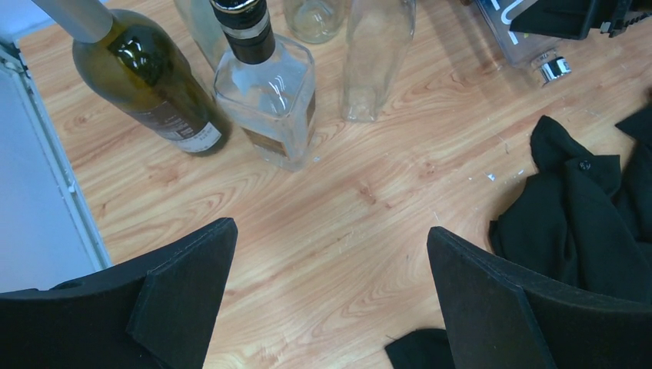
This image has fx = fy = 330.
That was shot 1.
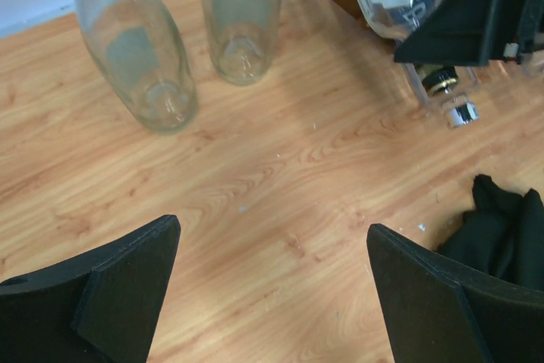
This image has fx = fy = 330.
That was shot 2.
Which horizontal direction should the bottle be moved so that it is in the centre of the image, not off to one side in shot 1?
Right.
